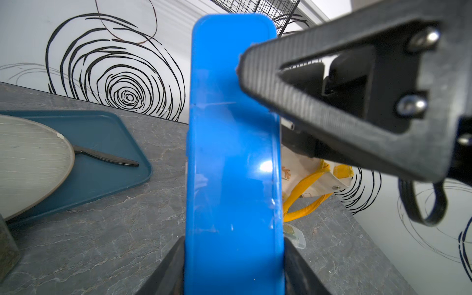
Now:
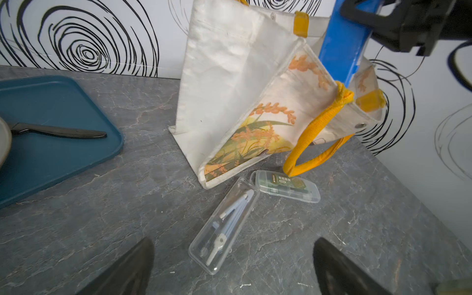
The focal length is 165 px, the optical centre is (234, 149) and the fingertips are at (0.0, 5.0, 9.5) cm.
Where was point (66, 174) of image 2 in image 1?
[108, 193]
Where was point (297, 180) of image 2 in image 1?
[287, 226]
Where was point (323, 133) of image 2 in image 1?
[309, 189]
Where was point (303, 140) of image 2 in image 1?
[295, 193]
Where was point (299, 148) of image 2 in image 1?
[291, 199]
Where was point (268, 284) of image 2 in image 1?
out of view
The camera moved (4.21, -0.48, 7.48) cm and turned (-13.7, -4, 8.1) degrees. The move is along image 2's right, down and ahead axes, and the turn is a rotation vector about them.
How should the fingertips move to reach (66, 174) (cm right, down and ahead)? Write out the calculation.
Same point in image 1: (108, 193)
Lens distortion: small
Without the rotation = (108, 193) rotated by (13.7, 4, -8.1) degrees = (134, 166)
Parallax in x = 134 - 66 = 68 px
Pixels from centre = 134 - 234 = -100 px
Depth = (focal length * move right - pixels from centre * move ahead) / parallax = (165 * 4.21 - (-100) * 7.48) / 68 = (694.65 - (-748)) / 68 = 1442.65 / 68 = 21.2 cm
Right of the camera ≈ -21.7 cm
Down from the camera ≈ 3.1 cm
From the fingertips = (right, down, depth) - fingertips = (-21.7, 3.1, 21.2) - (0.0, 5.0, 9.5) = (-21.7, -1.9, 11.7) cm
Between the fingers? no
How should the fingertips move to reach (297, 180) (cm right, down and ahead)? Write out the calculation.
Same point in image 1: (287, 226)
Lens distortion: small
Without the rotation = (287, 226) rotated by (13.7, 4, -8.1) degrees = (303, 175)
Parallax in x = 303 - 297 = 6 px, too small to triangulate
Depth by eye ≈ 32.5 cm
Right of the camera ≈ 12.5 cm
Down from the camera ≈ 5.8 cm
From the fingertips = (right, down, depth) - fingertips = (12.5, 5.8, 32.5) - (0.0, 5.0, 9.5) = (12.5, 0.8, 23.0) cm
Between the fingers? no
